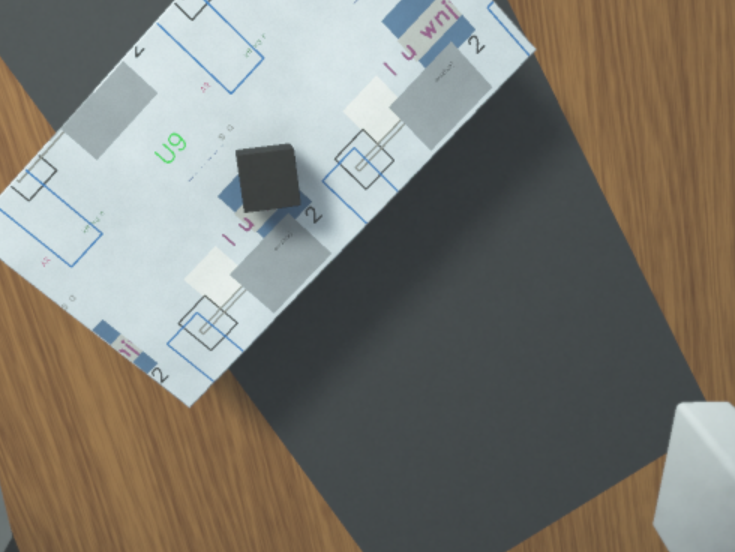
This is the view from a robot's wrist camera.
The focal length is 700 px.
Tell me: the cube at (267, 177) or the point at (530, 464), which is nearer the camera?
Answer:
The cube at (267, 177).
What depth would a depth sensor at the camera report for the box at (228, 72) (inches)?
Answer:
About 13.0 inches.
Can you tell how far the point at (645, 465) is from the camera (inches)?
Answer:
About 20.7 inches.
Judge whether the point at (92, 287) lies more than 6 inches away from the camera.
Answer:
Yes.
Say the depth of the point at (251, 534). Use inches.
Answer:
About 19.1 inches.
How far does the point at (579, 93) lie from the point of view of this shot (inches)?
Answer:
About 17.4 inches.
Could you estimate how far the point at (471, 531) is from the camera (inches)?
Answer:
About 20.3 inches.
